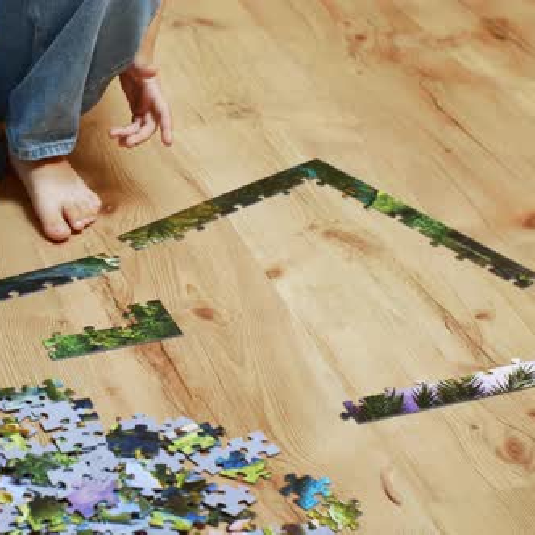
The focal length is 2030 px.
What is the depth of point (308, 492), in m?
1.255
